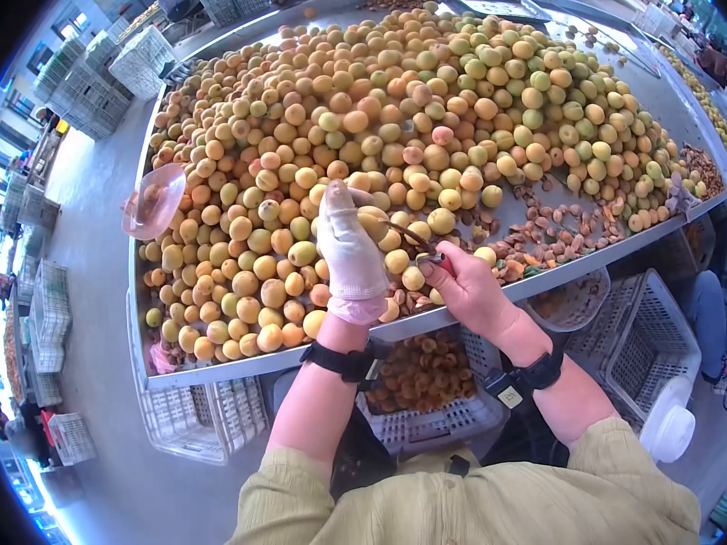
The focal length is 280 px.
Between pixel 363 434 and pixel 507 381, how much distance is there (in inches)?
9.36

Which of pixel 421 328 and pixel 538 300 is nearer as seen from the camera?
pixel 421 328

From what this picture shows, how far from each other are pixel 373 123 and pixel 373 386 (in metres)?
0.695

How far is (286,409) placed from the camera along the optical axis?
0.270 m

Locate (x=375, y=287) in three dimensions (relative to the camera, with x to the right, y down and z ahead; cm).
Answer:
(1.2, 1.5, 27.4)

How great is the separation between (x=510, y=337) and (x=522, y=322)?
25 millimetres

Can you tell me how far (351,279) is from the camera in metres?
0.270

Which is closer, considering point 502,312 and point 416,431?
point 502,312

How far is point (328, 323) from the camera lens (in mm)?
290

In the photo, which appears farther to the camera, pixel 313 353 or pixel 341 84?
pixel 341 84

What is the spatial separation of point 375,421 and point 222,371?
0.491 metres

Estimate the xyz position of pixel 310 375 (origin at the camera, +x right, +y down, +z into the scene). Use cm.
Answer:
(-5.7, 10.7, 27.7)

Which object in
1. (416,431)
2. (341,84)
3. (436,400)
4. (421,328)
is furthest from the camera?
(436,400)

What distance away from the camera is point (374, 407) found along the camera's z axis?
30.02 inches

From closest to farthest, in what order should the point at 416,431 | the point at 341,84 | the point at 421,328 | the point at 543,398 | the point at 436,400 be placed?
the point at 543,398 → the point at 421,328 → the point at 341,84 → the point at 416,431 → the point at 436,400

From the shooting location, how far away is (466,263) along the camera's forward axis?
27.9cm

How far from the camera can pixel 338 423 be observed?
11.17 inches

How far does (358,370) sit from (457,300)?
0.133m

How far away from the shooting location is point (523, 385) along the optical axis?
10.76 inches

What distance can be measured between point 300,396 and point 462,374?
571mm

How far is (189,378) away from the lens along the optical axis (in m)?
0.401

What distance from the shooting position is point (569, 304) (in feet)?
2.099

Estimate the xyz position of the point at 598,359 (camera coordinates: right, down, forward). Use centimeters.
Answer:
(62.4, 23.5, 52.2)
